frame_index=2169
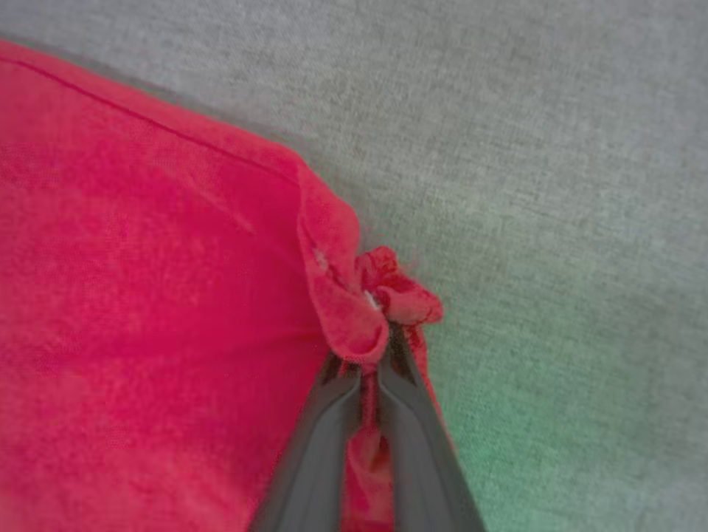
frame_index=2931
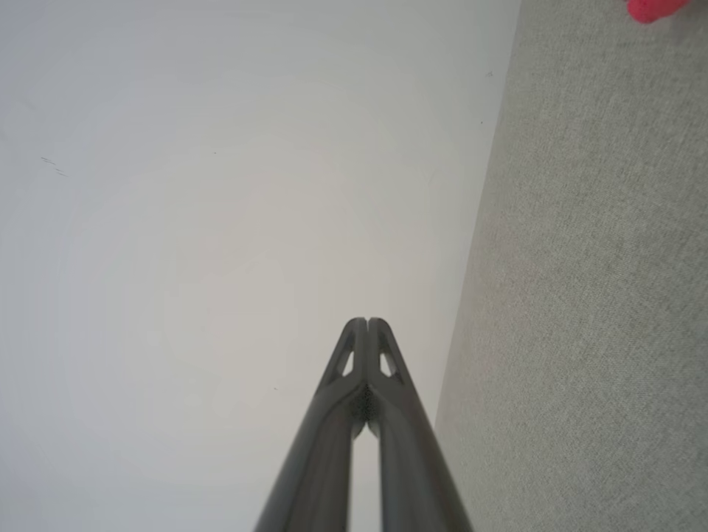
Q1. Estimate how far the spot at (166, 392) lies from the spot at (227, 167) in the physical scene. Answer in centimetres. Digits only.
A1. 41.4

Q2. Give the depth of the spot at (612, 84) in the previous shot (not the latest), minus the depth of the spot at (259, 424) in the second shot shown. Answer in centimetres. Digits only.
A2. -58.0

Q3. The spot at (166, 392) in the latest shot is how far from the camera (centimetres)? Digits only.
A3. 64.8

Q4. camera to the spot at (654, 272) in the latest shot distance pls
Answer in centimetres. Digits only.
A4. 15.4

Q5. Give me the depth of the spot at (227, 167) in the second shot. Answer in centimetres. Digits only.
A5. 52.9

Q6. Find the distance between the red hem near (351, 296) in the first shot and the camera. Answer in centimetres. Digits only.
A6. 8.8

